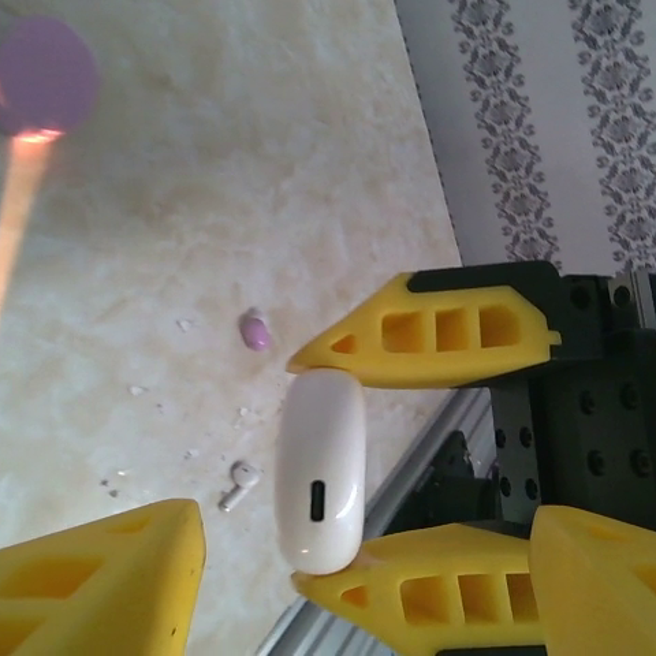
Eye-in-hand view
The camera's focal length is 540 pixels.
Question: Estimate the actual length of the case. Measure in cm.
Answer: 4.6

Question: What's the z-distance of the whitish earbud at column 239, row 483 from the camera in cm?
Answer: 35.4

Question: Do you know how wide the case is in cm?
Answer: 1.9

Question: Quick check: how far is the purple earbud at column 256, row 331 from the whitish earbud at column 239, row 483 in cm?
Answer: 10.1

